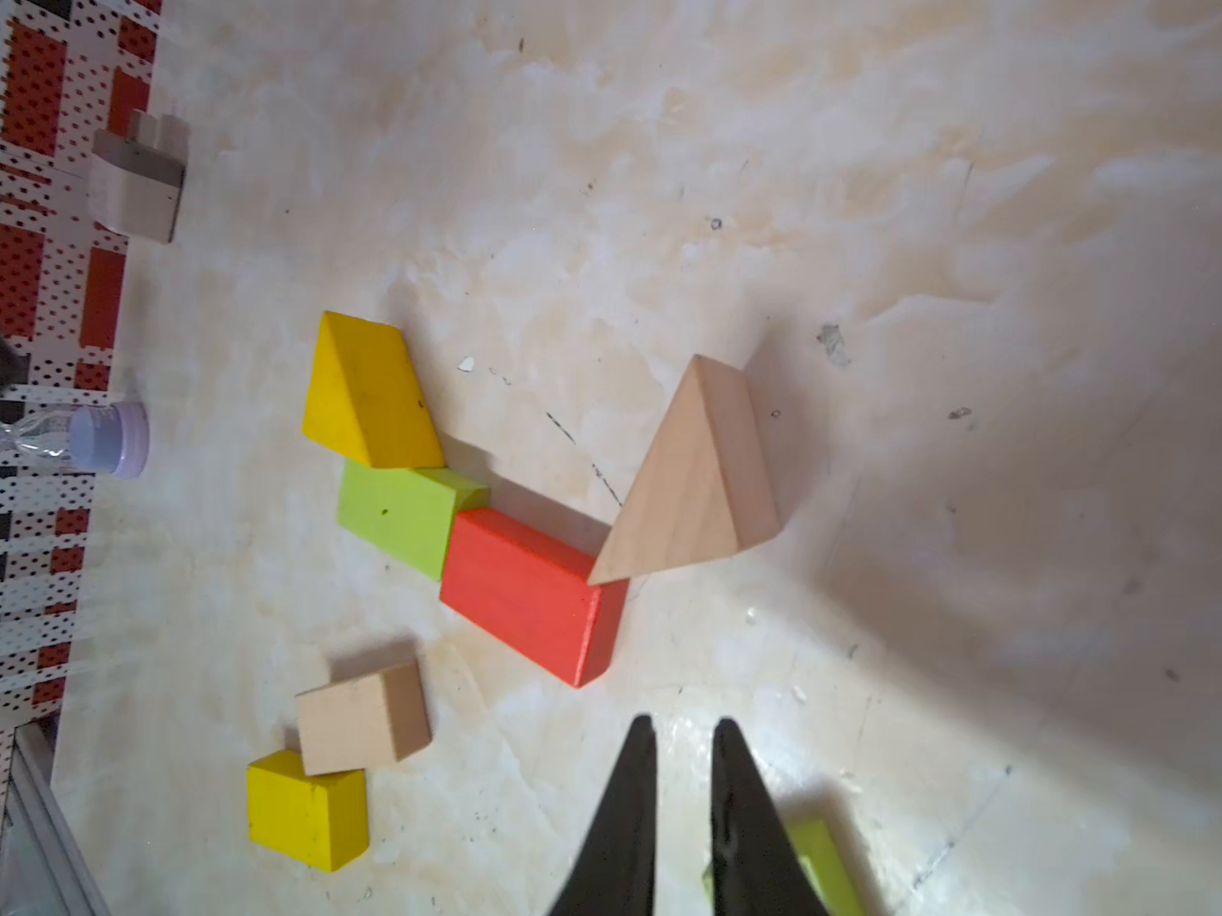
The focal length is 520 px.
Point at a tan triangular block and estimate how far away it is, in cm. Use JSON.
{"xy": [699, 504], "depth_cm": 11.8}
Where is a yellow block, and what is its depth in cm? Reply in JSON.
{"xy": [306, 814], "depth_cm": 20.4}
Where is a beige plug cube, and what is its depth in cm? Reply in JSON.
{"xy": [364, 720], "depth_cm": 18.9}
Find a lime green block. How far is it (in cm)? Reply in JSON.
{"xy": [399, 504], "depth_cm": 18.0}
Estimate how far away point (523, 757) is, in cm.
17.3
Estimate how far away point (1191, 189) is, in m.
0.10
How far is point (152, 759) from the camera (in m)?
0.30
